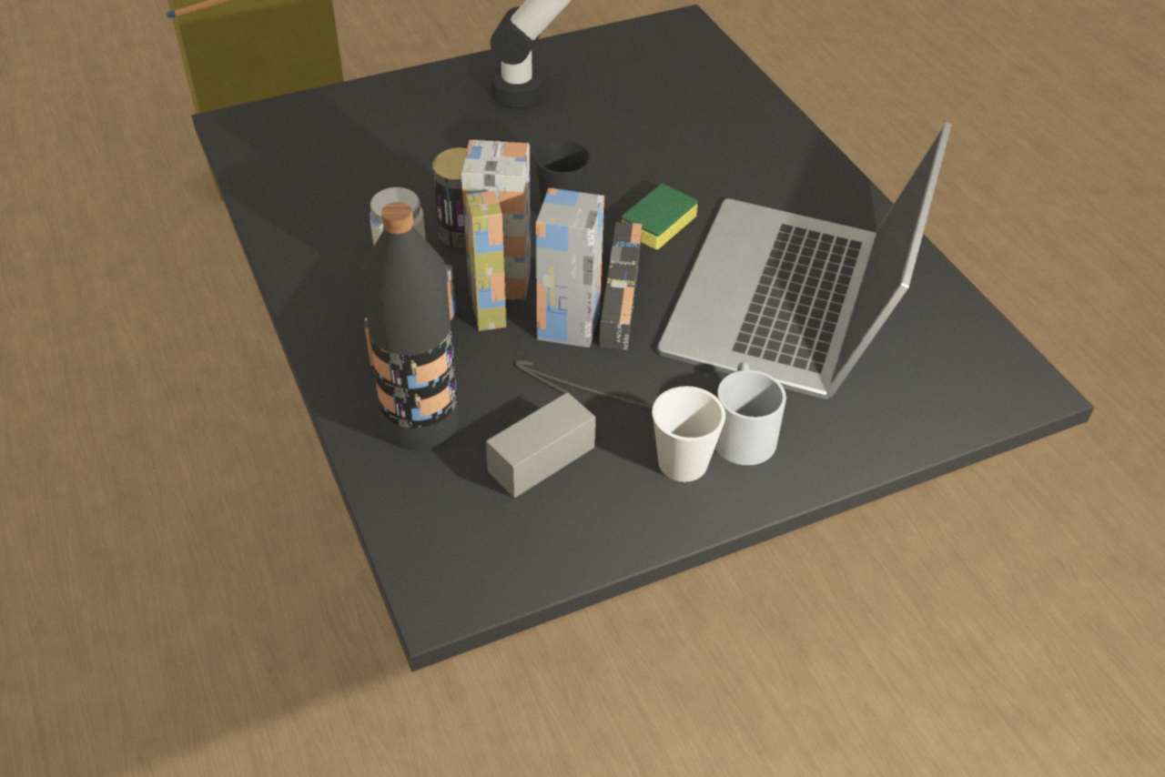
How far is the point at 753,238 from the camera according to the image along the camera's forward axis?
1.661 meters

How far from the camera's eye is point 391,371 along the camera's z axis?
51.89 inches

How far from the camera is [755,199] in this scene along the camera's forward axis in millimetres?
1739

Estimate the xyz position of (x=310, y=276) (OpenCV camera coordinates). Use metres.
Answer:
(-0.355, -0.147, 1.610)

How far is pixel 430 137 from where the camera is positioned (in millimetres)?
1826

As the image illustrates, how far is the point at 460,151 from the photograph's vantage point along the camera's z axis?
159.9 cm

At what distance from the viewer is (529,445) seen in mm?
1346

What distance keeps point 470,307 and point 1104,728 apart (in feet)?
4.277

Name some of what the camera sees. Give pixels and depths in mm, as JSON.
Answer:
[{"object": "bottle", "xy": [410, 334], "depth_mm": 1274}, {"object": "mug", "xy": [751, 401], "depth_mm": 1430}]

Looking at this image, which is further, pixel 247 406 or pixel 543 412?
pixel 247 406

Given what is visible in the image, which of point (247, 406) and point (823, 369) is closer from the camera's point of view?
point (823, 369)

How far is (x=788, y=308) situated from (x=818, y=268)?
9.3 cm

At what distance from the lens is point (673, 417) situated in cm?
138.9

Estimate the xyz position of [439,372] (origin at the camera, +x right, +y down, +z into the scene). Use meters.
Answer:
(-0.155, -0.017, 1.333)

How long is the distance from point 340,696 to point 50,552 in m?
0.636

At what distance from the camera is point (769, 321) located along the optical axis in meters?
1.548

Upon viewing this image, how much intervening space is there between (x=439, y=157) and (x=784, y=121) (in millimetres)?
577

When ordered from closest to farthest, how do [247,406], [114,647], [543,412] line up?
[543,412] → [114,647] → [247,406]
